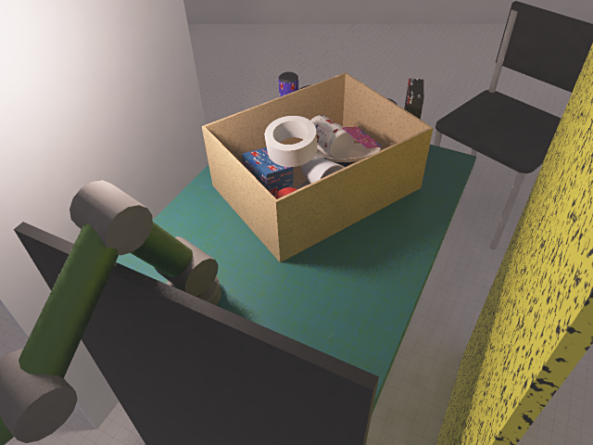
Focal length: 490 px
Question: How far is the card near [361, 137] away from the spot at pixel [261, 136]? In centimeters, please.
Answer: 24.7

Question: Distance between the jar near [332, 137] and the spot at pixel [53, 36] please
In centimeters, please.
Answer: 63.3

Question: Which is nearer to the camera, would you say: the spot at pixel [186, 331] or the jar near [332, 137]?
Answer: spot at pixel [186, 331]

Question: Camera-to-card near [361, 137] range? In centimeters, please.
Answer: 110.3

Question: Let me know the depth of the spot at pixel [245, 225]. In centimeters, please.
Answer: 110.1

